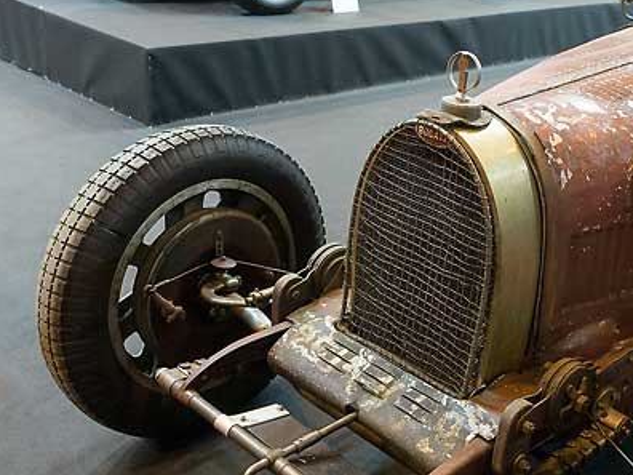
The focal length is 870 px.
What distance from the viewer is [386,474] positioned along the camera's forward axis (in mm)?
2483

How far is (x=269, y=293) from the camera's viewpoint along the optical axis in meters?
2.43

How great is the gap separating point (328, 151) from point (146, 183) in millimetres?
2435

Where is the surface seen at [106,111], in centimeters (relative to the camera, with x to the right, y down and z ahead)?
(-118, -72, 513)

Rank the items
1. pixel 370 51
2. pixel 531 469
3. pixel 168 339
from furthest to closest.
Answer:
pixel 370 51, pixel 168 339, pixel 531 469

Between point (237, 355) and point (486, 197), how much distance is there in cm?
79

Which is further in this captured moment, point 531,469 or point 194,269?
point 194,269

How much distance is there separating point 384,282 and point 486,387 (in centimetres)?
37

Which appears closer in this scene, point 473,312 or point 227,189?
point 473,312

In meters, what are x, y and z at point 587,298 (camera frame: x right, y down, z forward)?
(0.65, 0.15, 2.03)

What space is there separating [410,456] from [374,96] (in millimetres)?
4071

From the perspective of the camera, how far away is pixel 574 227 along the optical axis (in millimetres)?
1936

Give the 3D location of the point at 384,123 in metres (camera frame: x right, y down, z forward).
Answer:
(0.41, -0.67, 5.13)

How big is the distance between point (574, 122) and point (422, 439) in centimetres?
81

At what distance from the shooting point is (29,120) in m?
4.96

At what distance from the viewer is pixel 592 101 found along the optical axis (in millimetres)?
2080

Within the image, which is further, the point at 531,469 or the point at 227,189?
the point at 227,189

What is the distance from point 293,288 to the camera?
2314 millimetres

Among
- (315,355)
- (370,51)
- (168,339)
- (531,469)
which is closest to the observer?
(531,469)

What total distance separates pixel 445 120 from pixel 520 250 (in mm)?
328

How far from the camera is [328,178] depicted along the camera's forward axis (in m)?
4.32

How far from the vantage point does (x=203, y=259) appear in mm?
2547

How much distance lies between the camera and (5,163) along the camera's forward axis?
441 cm
